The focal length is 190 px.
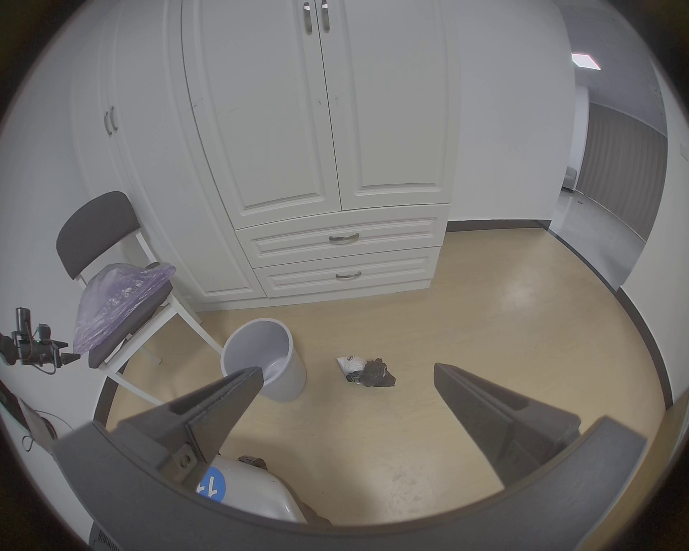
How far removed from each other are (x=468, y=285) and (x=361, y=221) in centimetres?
70.1

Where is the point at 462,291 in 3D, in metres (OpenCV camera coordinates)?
(0.609, 0.076, 0.862)

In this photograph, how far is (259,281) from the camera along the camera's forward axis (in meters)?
0.787

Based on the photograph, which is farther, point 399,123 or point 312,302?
point 312,302

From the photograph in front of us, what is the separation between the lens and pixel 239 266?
0.726 m

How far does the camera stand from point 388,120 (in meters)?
0.424

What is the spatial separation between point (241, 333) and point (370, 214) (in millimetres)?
583

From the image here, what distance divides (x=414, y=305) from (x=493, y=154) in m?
1.179

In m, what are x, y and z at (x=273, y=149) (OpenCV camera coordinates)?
(-0.205, -0.371, 0.457)

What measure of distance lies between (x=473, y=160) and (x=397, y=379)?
1.355 metres

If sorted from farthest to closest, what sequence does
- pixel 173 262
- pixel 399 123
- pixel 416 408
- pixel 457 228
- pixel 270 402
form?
pixel 457 228
pixel 173 262
pixel 270 402
pixel 416 408
pixel 399 123

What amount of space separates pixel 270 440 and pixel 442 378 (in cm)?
68.4

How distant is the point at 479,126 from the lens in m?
0.794

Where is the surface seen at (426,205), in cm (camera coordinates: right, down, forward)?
(29.1, -25.2, 60.1)

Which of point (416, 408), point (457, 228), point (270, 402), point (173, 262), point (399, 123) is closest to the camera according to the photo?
point (399, 123)

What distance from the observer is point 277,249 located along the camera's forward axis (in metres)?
0.689

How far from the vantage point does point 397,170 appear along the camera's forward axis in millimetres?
525

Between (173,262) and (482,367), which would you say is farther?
(173,262)

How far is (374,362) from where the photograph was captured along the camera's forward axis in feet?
1.789

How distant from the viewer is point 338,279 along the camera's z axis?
80.8 centimetres

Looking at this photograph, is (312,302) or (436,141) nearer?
(436,141)

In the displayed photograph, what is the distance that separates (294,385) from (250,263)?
19.69 inches

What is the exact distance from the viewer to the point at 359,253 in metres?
0.723
